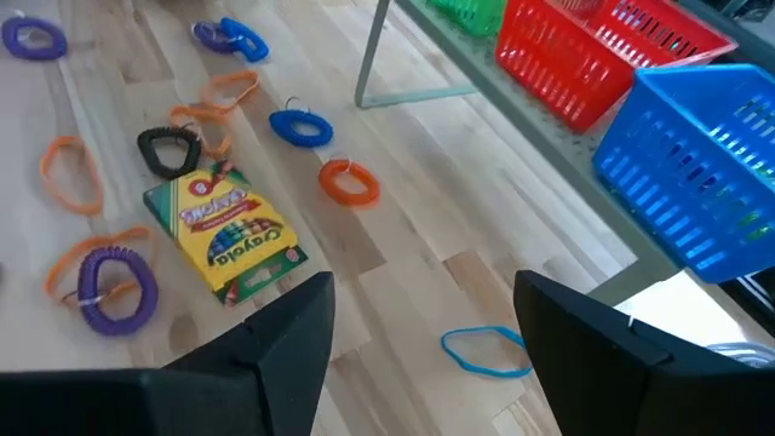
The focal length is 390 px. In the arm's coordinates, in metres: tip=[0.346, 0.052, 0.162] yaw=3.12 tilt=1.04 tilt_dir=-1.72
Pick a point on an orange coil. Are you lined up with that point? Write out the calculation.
Orange coil: pixel (65, 141)
Where the gripper would land if it went straight down: (351, 417)
Error right in the image ~ -0.249 m
Error up in the image ~ 0.189 m
Image right, in the arm's axes = (cos(yaw), sin(yaw)) = (cos(3.12), sin(3.12)) = (-1.000, 0.022)
Image up, in the arm's axes = (-sin(yaw), cos(yaw)) = (-0.022, -1.000)
Move = error right * image right + error up * image up = -0.249 * (-1.000, 0.022) + 0.189 * (-0.022, -1.000) = (0.245, -0.194) m
Target = tip + move = (0.346, 0.052) + (0.245, -0.194) = (0.591, -0.142) m
Length of the move = sqrt(0.245**2 + (-0.194)**2) = 0.313 m
Lined up (within 0.02 m)? 0.313 >= 0.02, so no
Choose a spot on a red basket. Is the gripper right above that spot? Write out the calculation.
Red basket: pixel (574, 46)
Where the gripper would land if it went straight down: (351, 417)
Error right in the image ~ 0.103 m
Error up in the image ~ 0.175 m
Image right, in the arm's axes = (cos(yaw), sin(yaw)) = (cos(3.12), sin(3.12)) = (-1.000, 0.022)
Image up, in the arm's axes = (-sin(yaw), cos(yaw)) = (-0.022, -1.000)
Move = error right * image right + error up * image up = 0.103 * (-1.000, 0.022) + 0.175 * (-0.022, -1.000) = (-0.107, -0.173) m
Target = tip + move = (0.346, 0.052) + (-0.107, -0.173) = (0.239, -0.121) m
Length of the move = sqrt((-0.107)**2 + (-0.173)**2) = 0.203 m
Lined up (within 0.02 m)? 0.203 >= 0.02, so no
